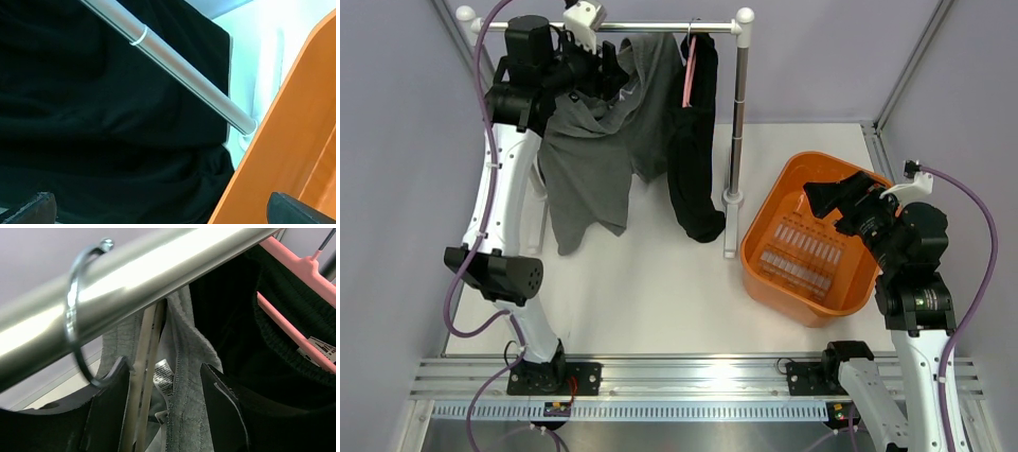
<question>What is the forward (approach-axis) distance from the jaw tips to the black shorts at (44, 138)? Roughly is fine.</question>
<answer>7 inches</answer>
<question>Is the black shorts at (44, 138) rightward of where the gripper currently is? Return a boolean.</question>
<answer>false</answer>
